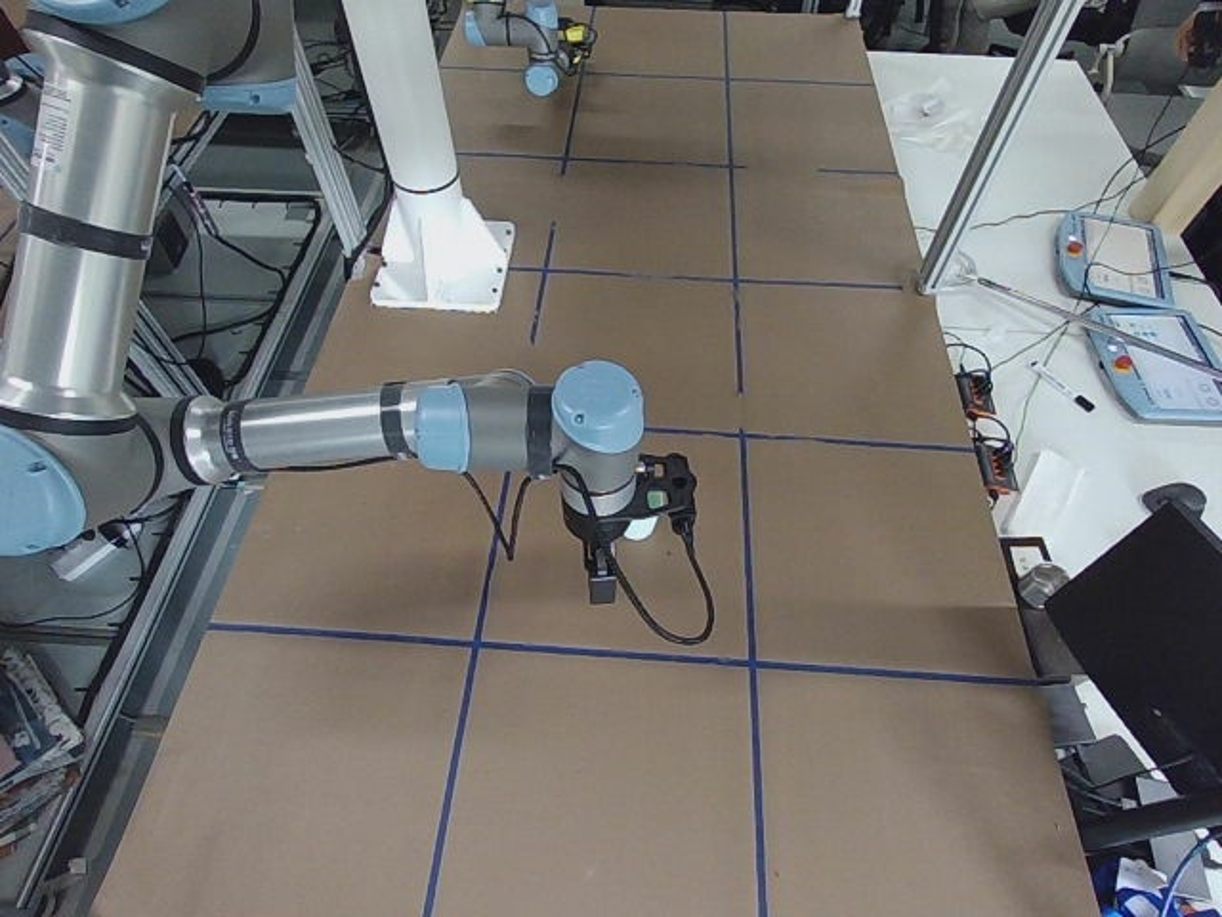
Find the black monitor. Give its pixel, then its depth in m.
(1148, 618), 0.822 m
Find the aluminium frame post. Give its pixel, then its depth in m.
(1049, 33), 1.014 m
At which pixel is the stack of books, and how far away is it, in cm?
(39, 740), 152.5 cm
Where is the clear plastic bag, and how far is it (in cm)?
(927, 117), 196.2 cm
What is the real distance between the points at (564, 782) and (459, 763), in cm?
14.2
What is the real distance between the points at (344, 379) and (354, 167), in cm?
40.4
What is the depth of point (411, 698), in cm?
98.1
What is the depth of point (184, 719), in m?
0.96
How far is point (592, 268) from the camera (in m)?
1.49
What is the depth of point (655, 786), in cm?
91.5
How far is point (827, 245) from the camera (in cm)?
153.5
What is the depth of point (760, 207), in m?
1.62
